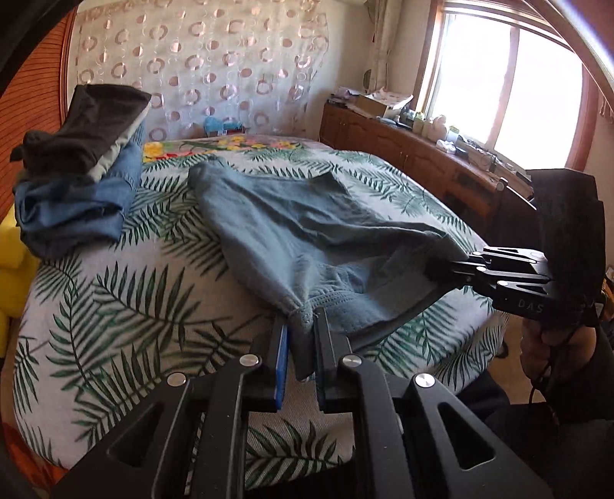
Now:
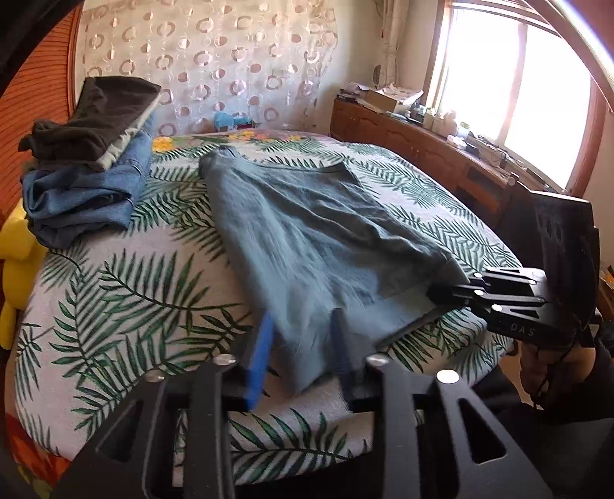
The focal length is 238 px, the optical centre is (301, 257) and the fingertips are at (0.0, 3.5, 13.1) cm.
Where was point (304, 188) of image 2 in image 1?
[292, 199]
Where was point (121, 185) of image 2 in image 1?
[112, 198]
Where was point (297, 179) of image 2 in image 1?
[285, 190]
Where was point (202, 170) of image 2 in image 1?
[191, 181]
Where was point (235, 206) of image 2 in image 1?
[224, 220]
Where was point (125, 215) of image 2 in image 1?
[116, 228]
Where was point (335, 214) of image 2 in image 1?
[323, 226]
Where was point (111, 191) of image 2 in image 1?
[102, 204]
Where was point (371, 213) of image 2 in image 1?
[358, 220]
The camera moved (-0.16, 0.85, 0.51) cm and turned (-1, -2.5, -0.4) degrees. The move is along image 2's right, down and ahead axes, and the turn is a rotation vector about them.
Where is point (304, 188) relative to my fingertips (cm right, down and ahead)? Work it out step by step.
In image 1: (292, 199)
Lens distortion: small
With the camera's turn undone = (292, 199) rotated by (1, 2.5, 0.4) degrees = (303, 195)
Shift in y = 195 - 188 = 7 px, too small to triangulate
Estimated depth ≈ 27.8 cm
Right of the camera ≈ 0.4 cm
Down from the camera ≈ -8.3 cm
From the fingertips = (right, down, depth) - fingertips = (0.4, -8.3, 27.8) - (0.0, 3.5, 13.1) = (0.4, -11.8, 14.7) cm
Between the fingers? no
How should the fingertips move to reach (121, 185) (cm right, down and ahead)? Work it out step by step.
In image 1: (112, 198)
Lens distortion: too large to triangulate
Estimated depth ≈ 19.0 cm
Right of the camera ≈ -19.0 cm
Down from the camera ≈ -7.7 cm
From the fingertips = (right, down, depth) - fingertips = (-19.0, -7.7, 19.0) - (0.0, 3.5, 13.1) = (-19.0, -11.2, 5.9) cm
Between the fingers? no
